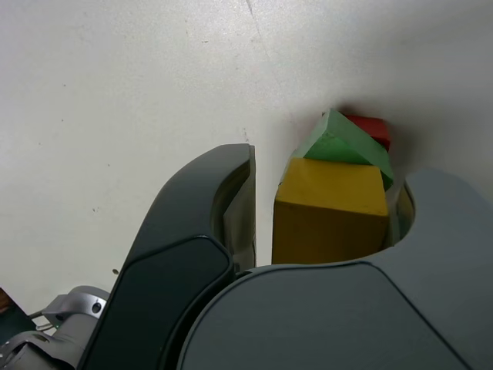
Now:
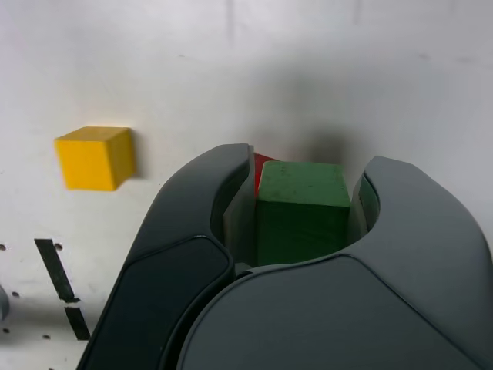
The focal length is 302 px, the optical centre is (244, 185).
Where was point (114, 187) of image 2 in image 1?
hidden
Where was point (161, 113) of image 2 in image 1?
[194, 112]
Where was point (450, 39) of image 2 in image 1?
out of view
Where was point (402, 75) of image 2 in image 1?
out of view
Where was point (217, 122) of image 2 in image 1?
[251, 102]
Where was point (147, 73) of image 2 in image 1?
[168, 76]
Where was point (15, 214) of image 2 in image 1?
[110, 243]
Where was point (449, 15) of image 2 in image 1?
out of view
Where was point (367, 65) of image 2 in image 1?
out of view
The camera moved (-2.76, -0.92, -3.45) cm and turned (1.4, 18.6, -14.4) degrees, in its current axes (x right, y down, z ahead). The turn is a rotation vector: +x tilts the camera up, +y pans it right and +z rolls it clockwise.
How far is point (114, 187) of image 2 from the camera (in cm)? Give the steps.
Match in image 1: hidden, so can't triangulate
Estimated depth ≈ 23.5 cm
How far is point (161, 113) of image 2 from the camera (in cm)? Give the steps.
Match in image 1: (194, 112)
Lens distortion: small
Corrected for the turn = (194, 112) rotated by (-1.4, -18.6, 14.4) degrees = (107, 88)
Disparity in x = 107 - 161 = -54 px
Pixels from centre = 107 - 244 = -137 px
Depth = (focal length * move right - pixels from centre * move ahead) / disparity = (302 * (-2.76) - (-137) * (-3.45)) / (-54) = (-833.52 - 472.65) / (-54) = -1306.17 / (-54) = 24.2 cm
